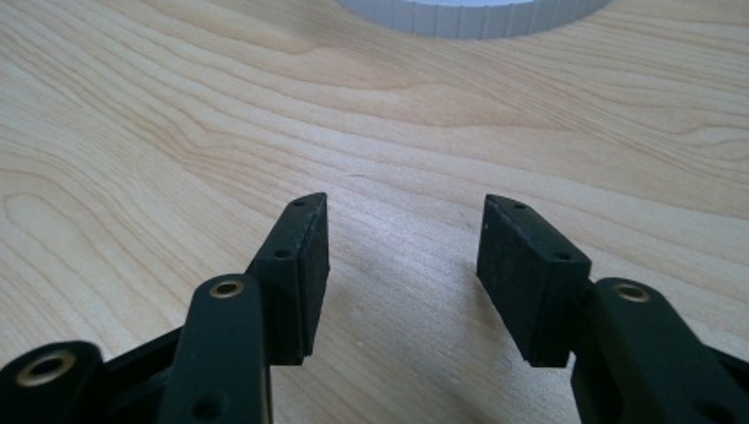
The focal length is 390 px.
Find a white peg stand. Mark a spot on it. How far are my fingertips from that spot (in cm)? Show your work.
Where the fingertips would meet: at (404, 234), depth ≈ 11.2 cm
White peg stand: at (467, 20), depth ≈ 16.3 cm
Ahead = object depth - fingertip depth = 16.3 - 11.2 = 5.1 cm
Right of the fingertips ≈ 3.1 cm
Down from the fingertips ≈ -8.8 cm
Straight-line distance = sqrt(ahead^2 + right^2 + down^2) = sqrt(5.1^2 + 3.1^2 + (-8.8)^2) = 10.6 cm
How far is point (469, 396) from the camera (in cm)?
9.7
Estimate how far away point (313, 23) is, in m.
0.185
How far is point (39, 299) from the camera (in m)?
0.121
